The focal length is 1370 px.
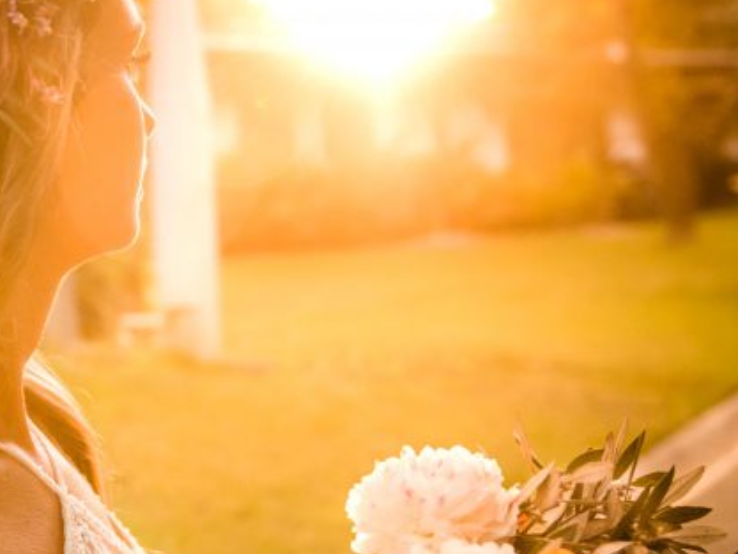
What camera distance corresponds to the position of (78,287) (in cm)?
1593

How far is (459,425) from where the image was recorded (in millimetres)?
12108

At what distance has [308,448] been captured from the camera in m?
11.3

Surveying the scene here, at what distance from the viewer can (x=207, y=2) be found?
49.4 m

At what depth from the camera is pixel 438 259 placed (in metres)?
31.8

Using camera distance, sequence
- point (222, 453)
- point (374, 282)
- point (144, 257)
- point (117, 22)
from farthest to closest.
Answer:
point (374, 282) > point (144, 257) > point (222, 453) > point (117, 22)

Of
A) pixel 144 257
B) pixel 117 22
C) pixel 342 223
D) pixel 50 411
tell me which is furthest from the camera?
pixel 342 223

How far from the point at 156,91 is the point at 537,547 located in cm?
1356

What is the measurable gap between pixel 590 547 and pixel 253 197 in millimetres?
32921

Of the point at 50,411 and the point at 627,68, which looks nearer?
the point at 50,411

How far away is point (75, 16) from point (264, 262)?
99.0 ft

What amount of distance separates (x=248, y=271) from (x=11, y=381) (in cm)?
2780

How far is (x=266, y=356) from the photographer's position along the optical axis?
643 inches

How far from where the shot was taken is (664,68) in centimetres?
5140

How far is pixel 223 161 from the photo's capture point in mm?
36637

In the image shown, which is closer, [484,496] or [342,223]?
[484,496]

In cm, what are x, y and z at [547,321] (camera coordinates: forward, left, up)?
(2022, -255, -65)

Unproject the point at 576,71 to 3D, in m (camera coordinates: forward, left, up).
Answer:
(48.46, -6.98, 6.97)

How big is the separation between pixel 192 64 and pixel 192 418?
443 centimetres

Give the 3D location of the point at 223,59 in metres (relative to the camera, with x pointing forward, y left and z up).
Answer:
(39.06, 4.13, 6.14)

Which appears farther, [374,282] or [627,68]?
[627,68]

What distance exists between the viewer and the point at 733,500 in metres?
9.97

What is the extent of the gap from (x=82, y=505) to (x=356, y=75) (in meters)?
41.7
